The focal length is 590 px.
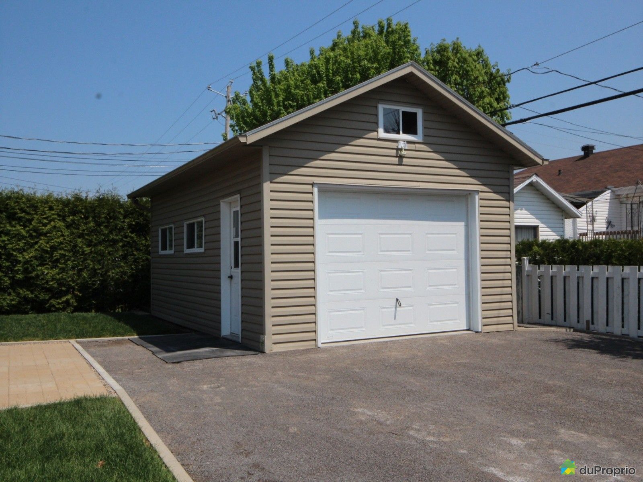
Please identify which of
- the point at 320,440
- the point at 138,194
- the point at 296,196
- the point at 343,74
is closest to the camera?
the point at 320,440

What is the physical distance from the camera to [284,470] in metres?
4.09

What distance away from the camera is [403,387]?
652cm

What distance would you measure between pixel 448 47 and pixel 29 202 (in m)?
21.1

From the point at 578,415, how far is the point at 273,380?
10.8 feet

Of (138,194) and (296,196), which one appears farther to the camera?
(138,194)

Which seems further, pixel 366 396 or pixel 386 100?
pixel 386 100

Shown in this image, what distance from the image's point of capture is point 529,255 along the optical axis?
505 inches

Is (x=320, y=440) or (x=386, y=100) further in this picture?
(x=386, y=100)

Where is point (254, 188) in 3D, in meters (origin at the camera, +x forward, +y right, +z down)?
(9.18, -1.04, -0.82)

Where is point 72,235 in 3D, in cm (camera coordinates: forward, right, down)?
(1507, -638, -15)

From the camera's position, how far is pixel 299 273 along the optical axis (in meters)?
9.09

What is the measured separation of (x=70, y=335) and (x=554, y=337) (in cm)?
876

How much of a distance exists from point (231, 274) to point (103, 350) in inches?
95.8

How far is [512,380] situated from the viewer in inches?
266

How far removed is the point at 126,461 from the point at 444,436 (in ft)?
8.04

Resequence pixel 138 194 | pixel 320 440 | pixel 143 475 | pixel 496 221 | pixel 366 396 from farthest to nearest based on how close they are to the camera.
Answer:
pixel 138 194 > pixel 496 221 > pixel 366 396 > pixel 320 440 > pixel 143 475

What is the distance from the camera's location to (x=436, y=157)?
10375mm

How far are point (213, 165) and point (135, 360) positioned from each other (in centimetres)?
378

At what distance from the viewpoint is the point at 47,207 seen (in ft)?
48.6

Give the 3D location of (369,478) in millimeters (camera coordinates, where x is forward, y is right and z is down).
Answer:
(3928, 318, 1584)

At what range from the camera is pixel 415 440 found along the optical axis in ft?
15.4

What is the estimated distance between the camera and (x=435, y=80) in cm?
991
